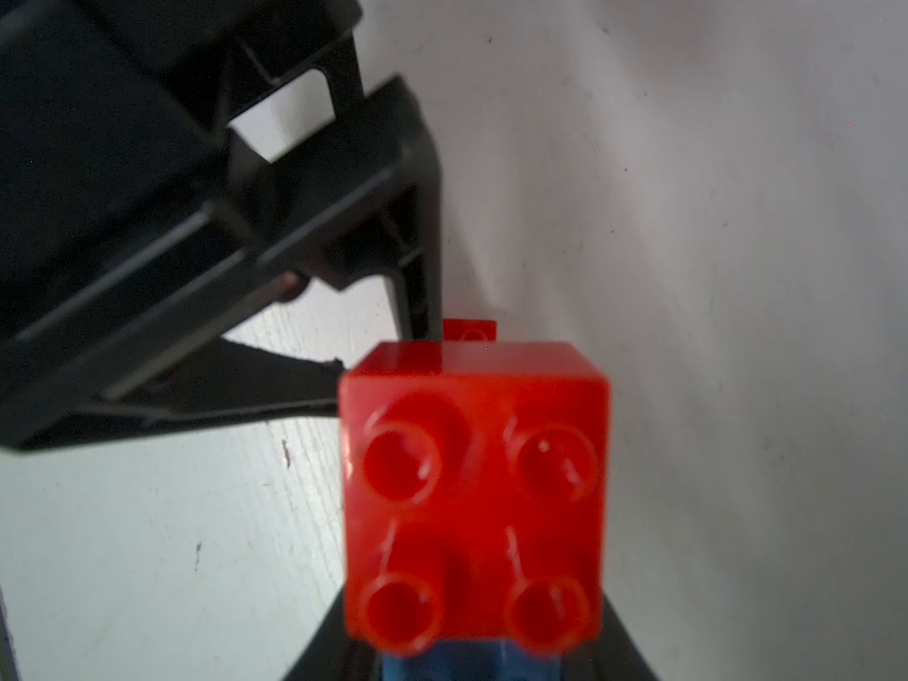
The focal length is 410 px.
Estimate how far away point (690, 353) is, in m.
0.156
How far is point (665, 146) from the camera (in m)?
0.160
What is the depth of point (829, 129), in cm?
16.1
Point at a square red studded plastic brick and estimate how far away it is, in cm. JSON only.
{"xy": [472, 424], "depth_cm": 5.7}
